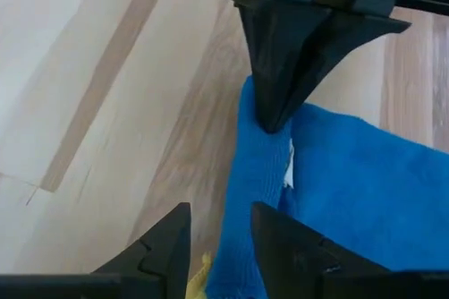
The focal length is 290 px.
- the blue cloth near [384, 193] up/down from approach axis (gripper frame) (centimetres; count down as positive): 2.7
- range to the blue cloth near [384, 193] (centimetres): 18.3
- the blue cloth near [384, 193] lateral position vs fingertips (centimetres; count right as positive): 11.1
